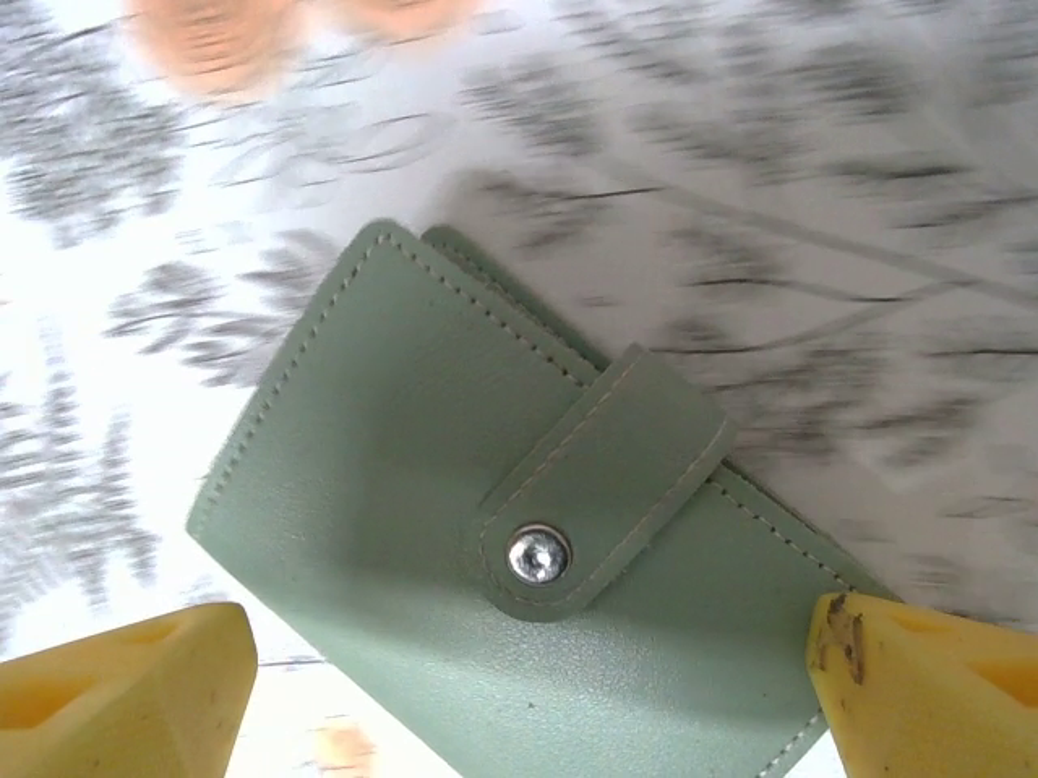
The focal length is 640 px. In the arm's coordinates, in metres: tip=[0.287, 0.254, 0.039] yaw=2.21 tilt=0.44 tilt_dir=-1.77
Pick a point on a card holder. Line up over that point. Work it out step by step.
Card holder: at (498, 517)
Going straight down, the gripper lands at: (538, 618)
Error right in the image ≈ -0.006 m
Error up in the image ≈ 0.015 m
Image right, in the arm's axes = (cos(yaw), sin(yaw)) = (cos(2.21), sin(2.21)) = (-0.597, 0.803)
Image up, in the arm's axes = (-sin(yaw), cos(yaw)) = (-0.803, -0.597)
Move = error right × image right + error up × image up = -0.006 × (-0.597, 0.803) + 0.015 × (-0.803, -0.597) = (-0.008, -0.014) m
Target = tip + move = (0.287, 0.254) + (-0.008, -0.014) = (0.279, 0.240) m
Distance to move = √((-0.008)² + (-0.014)²) = 0.016 m
Lined up before moving (within 0.02 m)? 0.016 < 0.02, so yes
